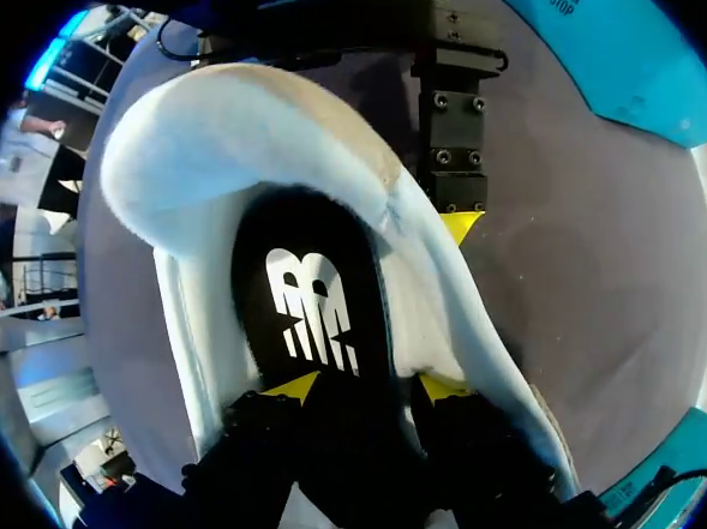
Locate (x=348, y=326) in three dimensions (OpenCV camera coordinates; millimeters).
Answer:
(-2, 25, 101)

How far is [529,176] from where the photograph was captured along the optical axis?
117mm

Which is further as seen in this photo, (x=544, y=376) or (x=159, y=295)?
(x=159, y=295)

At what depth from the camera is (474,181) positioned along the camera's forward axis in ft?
0.248

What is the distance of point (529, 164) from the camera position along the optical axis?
0.117m

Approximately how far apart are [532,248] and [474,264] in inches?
1.50

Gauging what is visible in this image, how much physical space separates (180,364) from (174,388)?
0.158 meters

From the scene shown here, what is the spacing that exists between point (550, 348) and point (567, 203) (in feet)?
0.299

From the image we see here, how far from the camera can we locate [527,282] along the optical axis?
4.58 inches

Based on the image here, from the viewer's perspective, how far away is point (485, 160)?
0.122 metres

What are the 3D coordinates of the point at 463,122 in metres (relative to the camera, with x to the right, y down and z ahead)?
(0.036, -0.048, 0.069)

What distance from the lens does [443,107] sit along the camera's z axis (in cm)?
6.6

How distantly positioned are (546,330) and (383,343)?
102mm

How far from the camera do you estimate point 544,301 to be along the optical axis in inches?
4.48

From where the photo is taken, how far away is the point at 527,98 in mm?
116

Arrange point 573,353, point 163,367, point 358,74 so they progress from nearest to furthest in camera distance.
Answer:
1. point 573,353
2. point 358,74
3. point 163,367

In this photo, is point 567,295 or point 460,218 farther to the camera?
point 567,295

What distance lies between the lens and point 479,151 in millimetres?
73

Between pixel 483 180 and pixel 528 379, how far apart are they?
0.399 ft

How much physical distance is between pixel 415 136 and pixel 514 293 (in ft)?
0.343

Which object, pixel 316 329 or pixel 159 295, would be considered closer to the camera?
pixel 316 329

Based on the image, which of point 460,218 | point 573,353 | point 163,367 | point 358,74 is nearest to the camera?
point 460,218

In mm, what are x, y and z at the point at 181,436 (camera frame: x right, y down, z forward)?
(-170, 159, 158)
